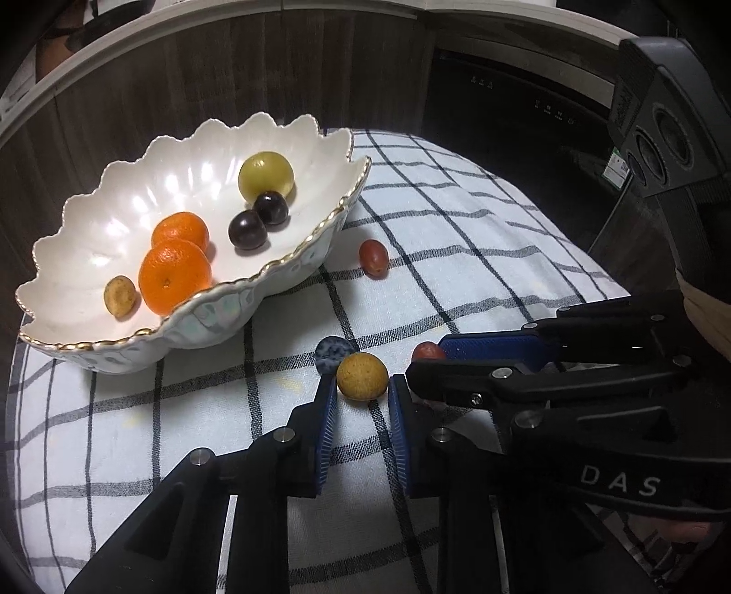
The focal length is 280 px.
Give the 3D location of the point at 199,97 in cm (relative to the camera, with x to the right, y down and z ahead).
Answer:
(-37.4, -49.7, 42.1)

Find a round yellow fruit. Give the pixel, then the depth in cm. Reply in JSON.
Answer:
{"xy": [362, 376], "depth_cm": 11.8}

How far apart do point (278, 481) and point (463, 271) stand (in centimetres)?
17.4

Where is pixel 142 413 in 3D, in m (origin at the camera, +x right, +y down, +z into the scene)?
(-0.125, 0.058, 0.116)

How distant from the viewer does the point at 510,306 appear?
0.170 metres

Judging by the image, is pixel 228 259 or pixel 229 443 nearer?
pixel 229 443

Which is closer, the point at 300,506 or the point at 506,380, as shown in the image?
the point at 506,380

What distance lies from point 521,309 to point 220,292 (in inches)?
6.95

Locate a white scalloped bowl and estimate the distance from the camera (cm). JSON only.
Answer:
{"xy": [293, 263], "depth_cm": 11.0}

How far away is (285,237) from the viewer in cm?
19.2

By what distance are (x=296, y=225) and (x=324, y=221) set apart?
100mm

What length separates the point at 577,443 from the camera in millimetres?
41

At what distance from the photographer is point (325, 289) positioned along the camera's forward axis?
6.93 inches

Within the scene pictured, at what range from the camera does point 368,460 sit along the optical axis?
11.6cm

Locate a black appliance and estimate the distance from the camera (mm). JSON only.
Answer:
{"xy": [503, 114], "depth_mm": 433}

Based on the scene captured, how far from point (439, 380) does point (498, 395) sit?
3.2 centimetres

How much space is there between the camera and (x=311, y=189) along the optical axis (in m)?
0.211

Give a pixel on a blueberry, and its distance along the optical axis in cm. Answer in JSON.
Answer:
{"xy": [334, 357], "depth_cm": 13.5}

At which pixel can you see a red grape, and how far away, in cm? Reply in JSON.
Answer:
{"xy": [373, 257], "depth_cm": 17.8}

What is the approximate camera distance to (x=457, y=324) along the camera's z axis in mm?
163

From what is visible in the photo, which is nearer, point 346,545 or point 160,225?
point 346,545

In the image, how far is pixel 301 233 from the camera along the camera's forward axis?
0.612ft
